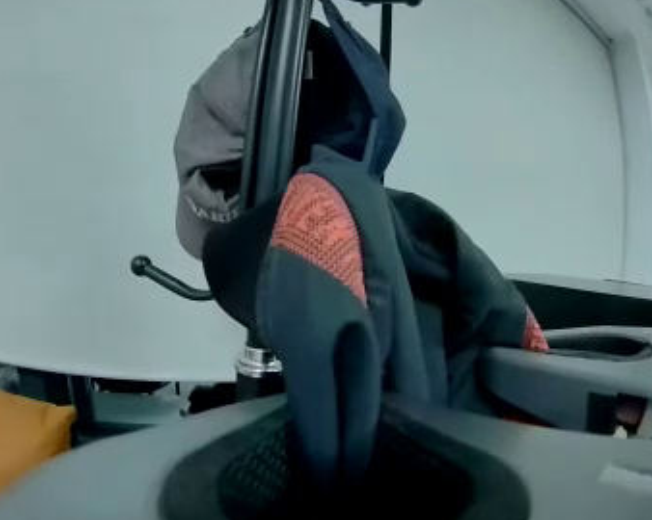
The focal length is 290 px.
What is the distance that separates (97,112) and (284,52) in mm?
525

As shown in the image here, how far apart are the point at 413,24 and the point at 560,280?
0.80 metres

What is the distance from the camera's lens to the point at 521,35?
844 mm

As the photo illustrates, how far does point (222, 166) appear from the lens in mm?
263

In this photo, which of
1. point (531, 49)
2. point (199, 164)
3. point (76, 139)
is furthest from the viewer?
point (531, 49)

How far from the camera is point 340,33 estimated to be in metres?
0.23

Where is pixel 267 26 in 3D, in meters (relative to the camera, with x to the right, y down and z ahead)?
(-0.058, -0.226, 0.231)

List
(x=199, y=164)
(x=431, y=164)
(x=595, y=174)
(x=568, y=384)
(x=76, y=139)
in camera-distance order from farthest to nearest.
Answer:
(x=595, y=174) > (x=431, y=164) > (x=76, y=139) > (x=199, y=164) > (x=568, y=384)

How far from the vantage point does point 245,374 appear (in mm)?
250

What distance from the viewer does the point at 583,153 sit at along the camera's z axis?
1.01 m

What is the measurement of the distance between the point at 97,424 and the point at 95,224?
71.8 centimetres

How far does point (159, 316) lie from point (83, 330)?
0.17m

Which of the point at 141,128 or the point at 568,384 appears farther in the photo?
the point at 141,128

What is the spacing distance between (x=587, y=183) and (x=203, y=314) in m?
1.58

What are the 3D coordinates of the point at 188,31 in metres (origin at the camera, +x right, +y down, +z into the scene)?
(-0.313, -0.510, 0.514)

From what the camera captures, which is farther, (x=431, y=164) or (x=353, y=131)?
(x=431, y=164)

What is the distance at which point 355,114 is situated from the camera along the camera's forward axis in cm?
24.8

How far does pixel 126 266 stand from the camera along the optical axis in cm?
53.1

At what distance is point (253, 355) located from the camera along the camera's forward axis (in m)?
0.25

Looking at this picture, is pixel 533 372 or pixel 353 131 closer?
pixel 533 372

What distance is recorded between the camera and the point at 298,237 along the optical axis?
0.10m

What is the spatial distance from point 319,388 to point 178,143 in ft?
0.86

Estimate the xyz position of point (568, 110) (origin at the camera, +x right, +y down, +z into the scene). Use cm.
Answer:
(106.1, -65.2, 95.9)
